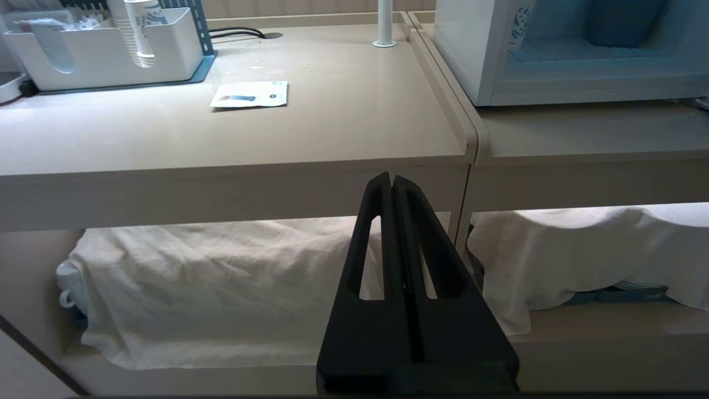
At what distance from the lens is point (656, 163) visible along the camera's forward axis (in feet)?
1.638

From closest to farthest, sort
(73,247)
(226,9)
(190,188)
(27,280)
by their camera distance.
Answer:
1. (190,188)
2. (27,280)
3. (73,247)
4. (226,9)

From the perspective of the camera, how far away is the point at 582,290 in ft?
2.700

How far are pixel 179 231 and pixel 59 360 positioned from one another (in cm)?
37.7

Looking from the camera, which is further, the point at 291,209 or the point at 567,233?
the point at 567,233

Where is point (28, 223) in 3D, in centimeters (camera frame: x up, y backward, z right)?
(-3.5, -53.6, -46.7)

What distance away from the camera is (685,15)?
567 mm

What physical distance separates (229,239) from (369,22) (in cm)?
67.7

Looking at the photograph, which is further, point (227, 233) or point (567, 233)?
point (227, 233)

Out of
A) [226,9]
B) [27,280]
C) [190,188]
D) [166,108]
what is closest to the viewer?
[190,188]

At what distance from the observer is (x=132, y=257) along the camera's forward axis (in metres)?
0.796

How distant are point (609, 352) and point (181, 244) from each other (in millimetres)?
997

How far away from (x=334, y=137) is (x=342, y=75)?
9.71 inches

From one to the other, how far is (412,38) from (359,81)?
0.225 metres

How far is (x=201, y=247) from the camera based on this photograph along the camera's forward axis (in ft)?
2.642

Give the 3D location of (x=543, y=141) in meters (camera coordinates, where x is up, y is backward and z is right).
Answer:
(0.079, -0.509, 0.259)

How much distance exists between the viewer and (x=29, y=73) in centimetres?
67.4

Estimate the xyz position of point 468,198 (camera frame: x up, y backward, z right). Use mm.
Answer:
(1, -544, 166)

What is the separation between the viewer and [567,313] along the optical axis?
848 mm

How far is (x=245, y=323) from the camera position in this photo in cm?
81.8

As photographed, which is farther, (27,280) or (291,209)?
(27,280)

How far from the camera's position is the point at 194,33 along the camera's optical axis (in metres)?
0.765

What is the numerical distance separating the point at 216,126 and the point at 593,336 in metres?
0.879
